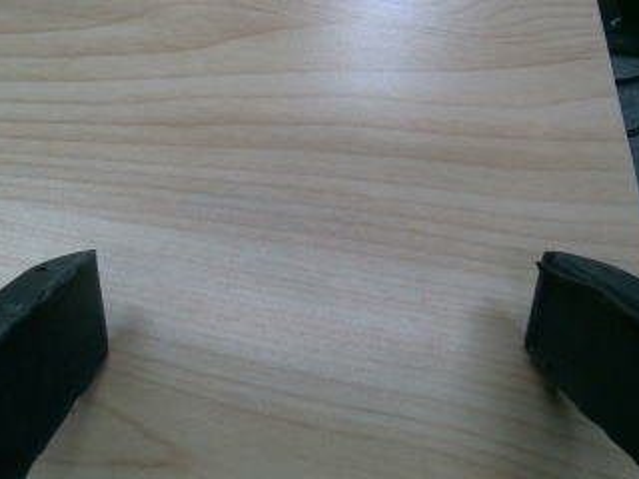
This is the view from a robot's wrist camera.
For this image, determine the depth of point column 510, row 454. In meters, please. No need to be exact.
About 0.09 m

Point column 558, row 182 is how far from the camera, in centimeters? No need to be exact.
About 12 cm

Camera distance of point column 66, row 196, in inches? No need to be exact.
About 4 in

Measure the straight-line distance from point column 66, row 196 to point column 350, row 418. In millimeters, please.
About 89 mm

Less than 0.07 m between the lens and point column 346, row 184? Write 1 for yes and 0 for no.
0

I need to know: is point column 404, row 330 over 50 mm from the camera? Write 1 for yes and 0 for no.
1

